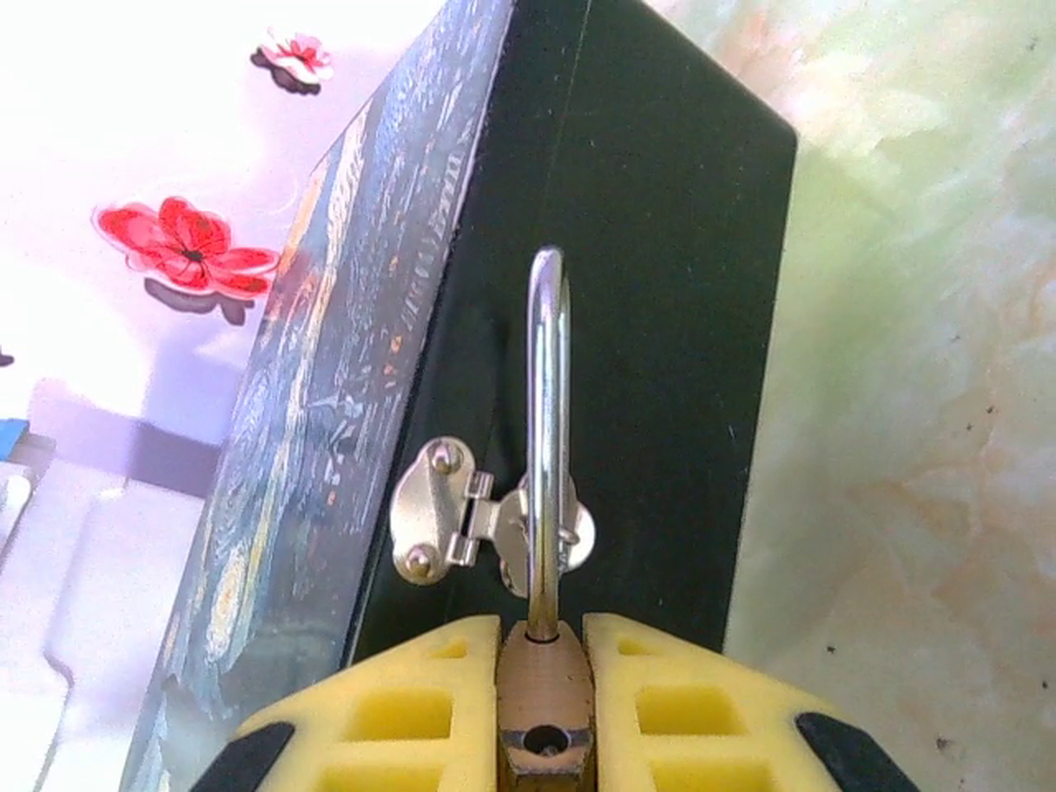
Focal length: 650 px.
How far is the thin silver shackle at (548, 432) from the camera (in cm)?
8.3
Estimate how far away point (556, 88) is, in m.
0.122
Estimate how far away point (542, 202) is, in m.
0.119
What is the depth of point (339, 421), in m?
0.131
